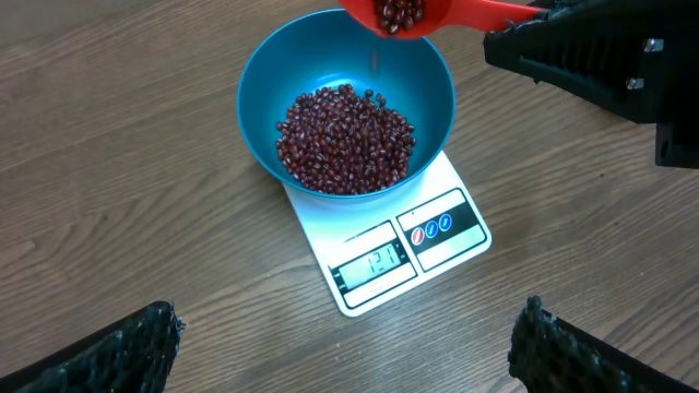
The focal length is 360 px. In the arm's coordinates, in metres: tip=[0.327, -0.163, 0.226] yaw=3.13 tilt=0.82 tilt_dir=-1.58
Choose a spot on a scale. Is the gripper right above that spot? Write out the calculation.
Scale: at (389, 239)
Spot straight below the gripper: (348, 328)
Offset right in the picture ~ 0.035 m
Offset up in the picture ~ 0.075 m
Picture right, in the arm's axes = (cos(yaw), sin(yaw)) = (cos(3.13), sin(3.13)) = (-1.000, 0.012)
Picture up, in the arm's axes = (-sin(yaw), cos(yaw)) = (-0.012, -1.000)
Move = offset right * picture right + offset up * picture up = 0.035 * (-1.000, 0.012) + 0.075 * (-0.012, -1.000) = (-0.036, -0.075) m
Target = tip + move = (0.327, -0.163) + (-0.036, -0.075) = (0.291, -0.238) m
Length of the move = sqrt((-0.036)**2 + (-0.075)**2) = 0.083 m
Lined up (within 0.02 m)? 0.083 >= 0.02, so no
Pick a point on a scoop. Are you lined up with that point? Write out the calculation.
Scoop: at (484, 15)
Spot straight below the gripper: (348, 328)
Offset right in the picture ~ 0.059 m
Offset up in the picture ~ 0.132 m
Picture right, in the arm's axes = (cos(yaw), sin(yaw)) = (cos(3.13), sin(3.13)) = (-1.000, 0.012)
Picture up, in the arm's axes = (-sin(yaw), cos(yaw)) = (-0.012, -1.000)
Move = offset right * picture right + offset up * picture up = 0.059 * (-1.000, 0.012) + 0.132 * (-0.012, -1.000) = (-0.061, -0.131) m
Target = tip + move = (0.327, -0.163) + (-0.061, -0.131) = (0.266, -0.294) m
Length of the move = sqrt((-0.061)**2 + (-0.131)**2) = 0.145 m
Lined up (within 0.02 m)? 0.145 >= 0.02, so no
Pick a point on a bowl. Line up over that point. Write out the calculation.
Bowl: at (321, 52)
Spot straight below the gripper: (348, 328)
Offset right in the picture ~ -0.029 m
Offset up in the picture ~ 0.239 m
Picture right, in the arm's axes = (cos(yaw), sin(yaw)) = (cos(3.13), sin(3.13)) = (-1.000, 0.012)
Picture up, in the arm's axes = (-sin(yaw), cos(yaw)) = (-0.012, -1.000)
Move = offset right * picture right + offset up * picture up = -0.029 * (-1.000, 0.012) + 0.239 * (-0.012, -1.000) = (0.026, -0.239) m
Target = tip + move = (0.327, -0.163) + (0.026, -0.239) = (0.353, -0.402) m
Length of the move = sqrt(0.026**2 + (-0.239)**2) = 0.240 m
Lined up before the move (within 0.02 m)? 0.240 >= 0.02, so no
